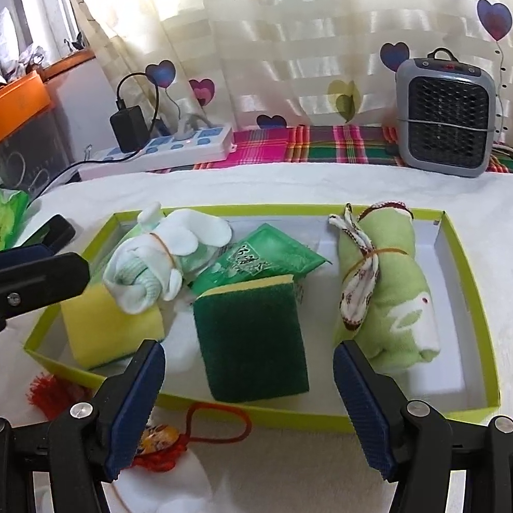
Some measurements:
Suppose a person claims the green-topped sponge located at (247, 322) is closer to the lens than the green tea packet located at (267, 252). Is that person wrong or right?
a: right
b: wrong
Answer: a
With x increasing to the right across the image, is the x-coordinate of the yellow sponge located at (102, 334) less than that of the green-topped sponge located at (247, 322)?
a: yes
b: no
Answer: a
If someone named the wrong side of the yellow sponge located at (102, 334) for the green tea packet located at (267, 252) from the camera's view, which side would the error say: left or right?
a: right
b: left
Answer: b
